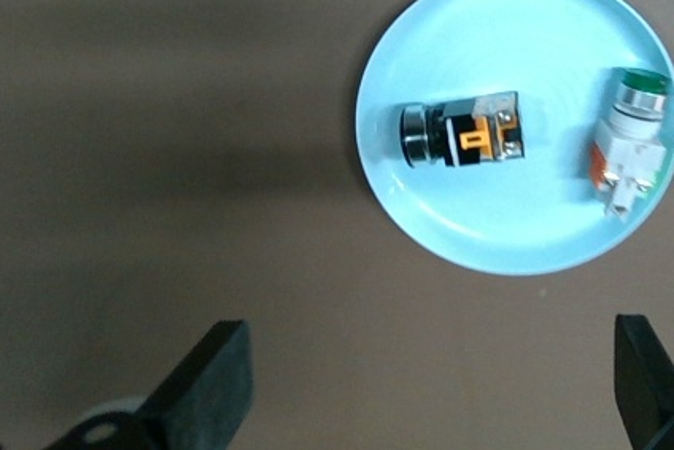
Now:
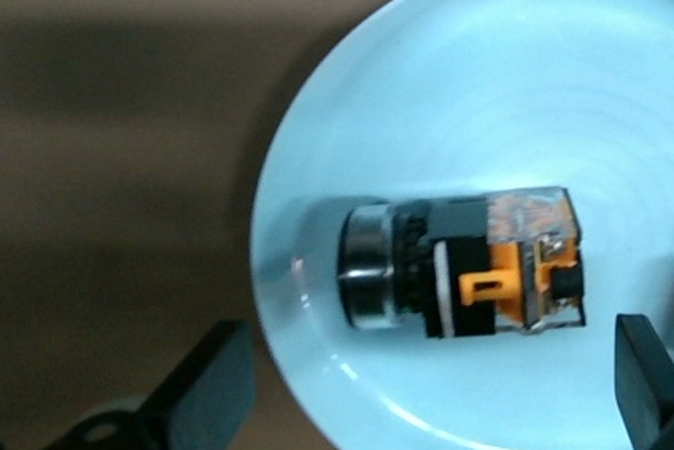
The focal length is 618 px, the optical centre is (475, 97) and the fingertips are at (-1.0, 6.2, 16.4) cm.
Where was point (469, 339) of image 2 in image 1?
[467, 166]
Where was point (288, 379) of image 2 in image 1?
[378, 193]
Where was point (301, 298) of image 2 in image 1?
[382, 154]
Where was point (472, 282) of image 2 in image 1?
[466, 137]
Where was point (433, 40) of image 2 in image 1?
[441, 16]
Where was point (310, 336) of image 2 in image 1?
[388, 173]
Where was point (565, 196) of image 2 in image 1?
[515, 95]
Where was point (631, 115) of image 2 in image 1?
[551, 50]
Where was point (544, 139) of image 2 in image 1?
[504, 66]
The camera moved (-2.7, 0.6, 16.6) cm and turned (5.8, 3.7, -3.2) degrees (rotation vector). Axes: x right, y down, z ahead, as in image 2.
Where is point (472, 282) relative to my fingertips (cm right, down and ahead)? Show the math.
Match in image 1: (466, 137)
Lens distortion: small
Without the rotation = (466, 137) rotated by (-5.8, -3.7, 3.2) degrees = (422, 199)
Shift in y = 199 - 282 = -83 px
Pixels from centre = 199 - 97 = 102 px
Depth = (focal length * move down - pixels from centre * move ahead) / shift = (618 * 0.6 - 102 * 16.6) / (-83) = (370.8 - 1693.2) / (-83) = -1322.4 / (-83) = 15.9 cm
Right of the camera = (x - centre x) * depth / focal length = (472 - 475) * 15.9 / 618 = -0.1 cm
Down from the camera = (y - centre y) * depth / focal length = (282 - 97) * 15.9 / 618 = 4.8 cm
From the fingertips = (right, down, depth) - fingertips = (-0.1, 4.8, 15.9) - (-1.0, 6.2, 16.4) = (0.9, -1.4, -0.5) cm
Would closing now pinch that exact spot? maybe
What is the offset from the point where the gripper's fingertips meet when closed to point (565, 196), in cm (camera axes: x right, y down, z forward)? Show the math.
Match in image 1: (515, 95)
Lens distortion: small
Without the rotation = (515, 95) rotated by (-5.8, -3.7, 3.2) degrees = (473, 159)
Shift in x = 473 - 565 = -92 px
Pixels from centre = 473 - 475 = -2 px
Depth = (focal length * move right - pixels from centre * move ahead) / shift = (618 * (-2.7) - (-2) * 16.6) / (-92) = (-1668.6 - (-33.2)) / (-92) = -1635.4 / (-92) = 17.8 cm
Right of the camera = (x - centre x) * depth / focal length = (565 - 475) * 17.8 / 618 = 2.6 cm
Down from the camera = (y - centre y) * depth / focal length = (196 - 97) * 17.8 / 618 = 2.9 cm
From the fingertips = (right, down, depth) - fingertips = (2.6, 2.9, 17.8) - (-1.0, 6.2, 16.4) = (3.6, -3.3, 1.4) cm
Would closing now pinch that exact spot? no
